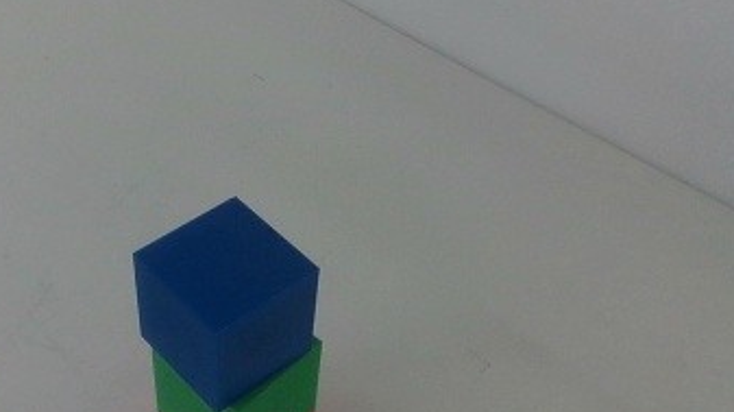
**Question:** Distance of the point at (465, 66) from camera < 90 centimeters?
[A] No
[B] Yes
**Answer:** B

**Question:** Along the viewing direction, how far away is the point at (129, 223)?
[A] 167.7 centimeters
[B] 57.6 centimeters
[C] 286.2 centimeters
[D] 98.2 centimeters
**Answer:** B

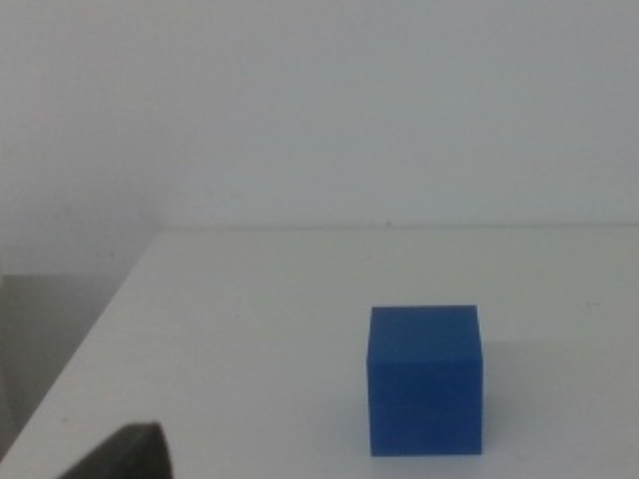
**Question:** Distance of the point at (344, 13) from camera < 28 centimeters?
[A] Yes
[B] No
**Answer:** B

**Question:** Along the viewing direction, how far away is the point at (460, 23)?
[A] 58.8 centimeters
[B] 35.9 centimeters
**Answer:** A

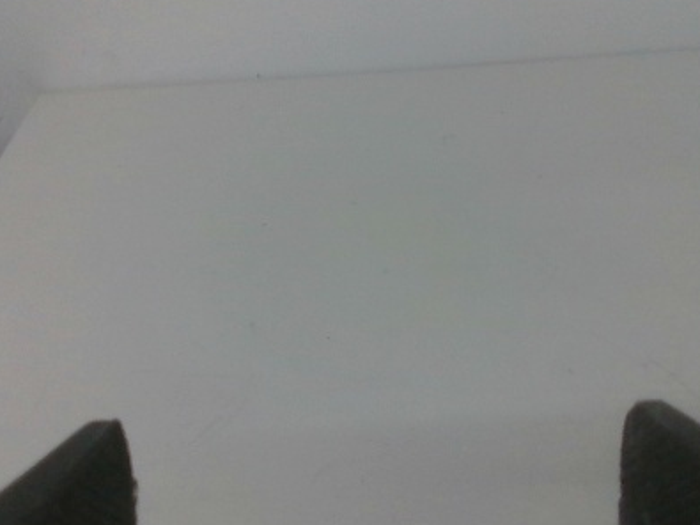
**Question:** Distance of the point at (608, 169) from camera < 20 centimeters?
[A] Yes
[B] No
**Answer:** B

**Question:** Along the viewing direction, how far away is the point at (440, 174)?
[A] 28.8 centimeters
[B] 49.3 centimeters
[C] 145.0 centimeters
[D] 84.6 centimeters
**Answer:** B

